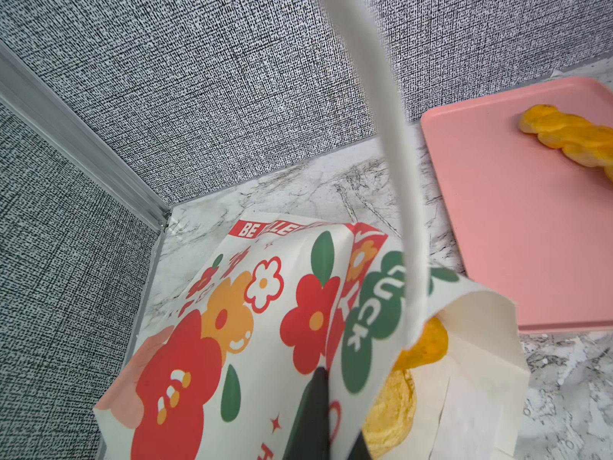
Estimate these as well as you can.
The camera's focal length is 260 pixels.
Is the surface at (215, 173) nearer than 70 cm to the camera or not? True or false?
true
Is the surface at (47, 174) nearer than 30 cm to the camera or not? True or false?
false
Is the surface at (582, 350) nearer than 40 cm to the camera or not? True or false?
true
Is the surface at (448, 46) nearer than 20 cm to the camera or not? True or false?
false
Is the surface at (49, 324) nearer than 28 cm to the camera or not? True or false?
false
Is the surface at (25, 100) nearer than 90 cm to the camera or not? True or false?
true
